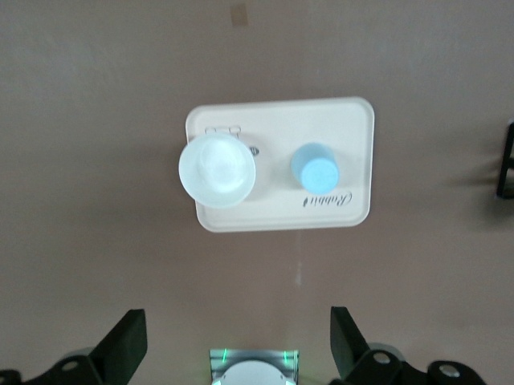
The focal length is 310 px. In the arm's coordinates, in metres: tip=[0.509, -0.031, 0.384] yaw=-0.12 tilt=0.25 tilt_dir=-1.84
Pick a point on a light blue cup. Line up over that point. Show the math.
Light blue cup: at (315, 168)
Where the gripper would land: (261, 158)
Gap right in the image ~ 0.078 m
Gap up in the image ~ 0.003 m
Image right, in the arm's axes = (cos(yaw), sin(yaw)) = (cos(-0.12), sin(-0.12)) = (0.993, -0.120)
Image up, in the arm's axes = (-sin(yaw), cos(yaw)) = (0.120, 0.993)
Move = gap right * image right + gap up * image up = 0.078 * (0.993, -0.120) + 0.003 * (0.120, 0.993) = (0.078, -0.006) m
New position = tip + move = (0.509, -0.031) + (0.078, -0.006) = (0.587, -0.037) m
Distance to move = sqrt(0.078**2 + (-0.006)**2) = 0.078 m
Lined up before moving (within 0.02 m)? 0.078 >= 0.02, so no
